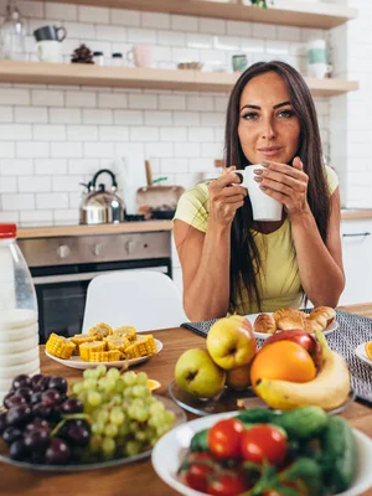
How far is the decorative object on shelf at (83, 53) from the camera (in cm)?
330.5
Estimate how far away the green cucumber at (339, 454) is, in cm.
64.6
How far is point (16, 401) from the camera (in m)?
0.815
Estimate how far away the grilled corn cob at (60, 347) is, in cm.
121.7
